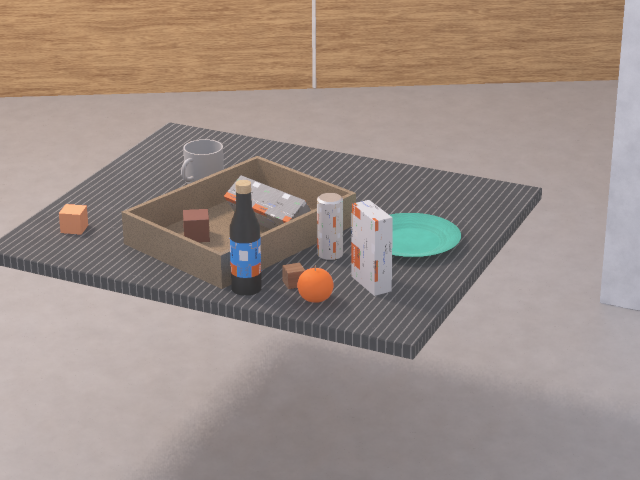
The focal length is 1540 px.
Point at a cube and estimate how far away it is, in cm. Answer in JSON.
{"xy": [196, 225], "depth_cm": 324.2}
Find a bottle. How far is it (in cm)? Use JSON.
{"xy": [245, 244], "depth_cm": 300.3}
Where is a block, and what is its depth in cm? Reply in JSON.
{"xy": [292, 274], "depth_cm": 306.4}
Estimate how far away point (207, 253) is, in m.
3.073
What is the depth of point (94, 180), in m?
3.558
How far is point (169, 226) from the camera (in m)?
3.330
